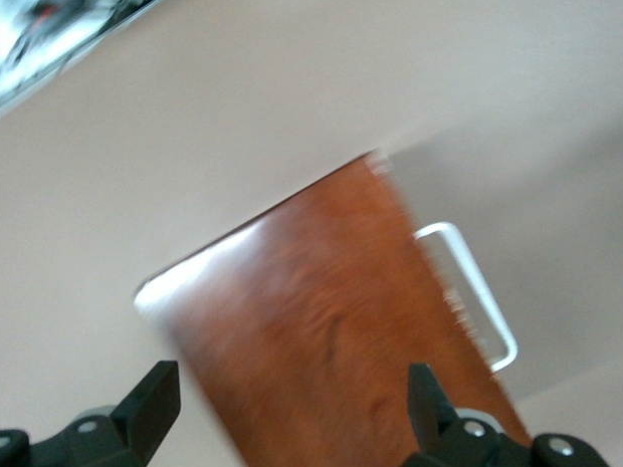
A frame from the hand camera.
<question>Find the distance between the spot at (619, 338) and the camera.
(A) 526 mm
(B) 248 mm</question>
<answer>A</answer>
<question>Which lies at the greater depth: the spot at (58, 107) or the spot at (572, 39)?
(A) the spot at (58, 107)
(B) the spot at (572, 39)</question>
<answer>A</answer>
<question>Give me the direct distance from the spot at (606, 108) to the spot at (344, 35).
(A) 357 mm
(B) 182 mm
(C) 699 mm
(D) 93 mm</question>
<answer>A</answer>
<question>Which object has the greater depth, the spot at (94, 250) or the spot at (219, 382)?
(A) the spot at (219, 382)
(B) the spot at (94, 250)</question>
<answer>B</answer>
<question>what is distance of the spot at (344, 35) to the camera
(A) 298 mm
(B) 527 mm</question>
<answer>B</answer>
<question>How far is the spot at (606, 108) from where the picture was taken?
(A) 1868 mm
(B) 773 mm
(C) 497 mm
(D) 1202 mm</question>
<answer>C</answer>
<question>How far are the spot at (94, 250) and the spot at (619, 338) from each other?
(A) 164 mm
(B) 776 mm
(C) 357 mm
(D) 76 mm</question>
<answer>B</answer>
